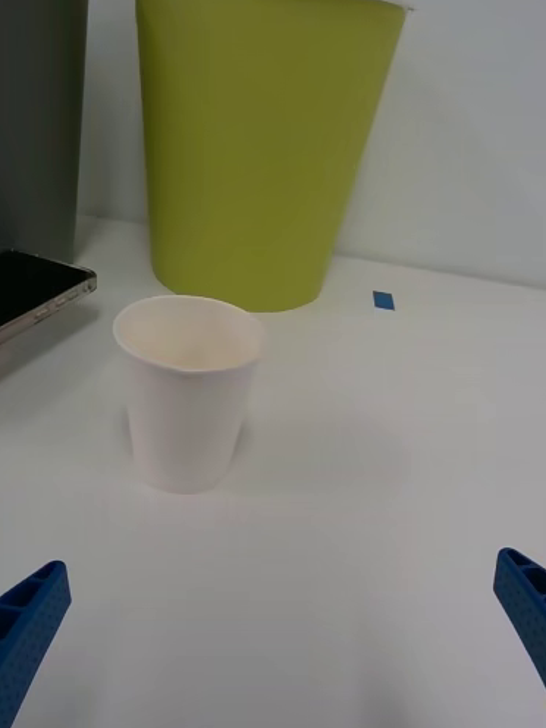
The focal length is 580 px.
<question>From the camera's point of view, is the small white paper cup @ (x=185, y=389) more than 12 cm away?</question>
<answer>Yes</answer>
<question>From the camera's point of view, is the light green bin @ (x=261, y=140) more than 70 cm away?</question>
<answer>No</answer>
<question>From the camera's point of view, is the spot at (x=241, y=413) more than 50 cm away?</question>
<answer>No</answer>
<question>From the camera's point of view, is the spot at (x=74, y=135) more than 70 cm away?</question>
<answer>No</answer>
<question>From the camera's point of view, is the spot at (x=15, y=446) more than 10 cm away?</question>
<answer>Yes</answer>
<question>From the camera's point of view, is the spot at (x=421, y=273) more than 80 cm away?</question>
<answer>No</answer>
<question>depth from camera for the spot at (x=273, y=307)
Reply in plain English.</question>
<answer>Looks like 49.1 cm.</answer>
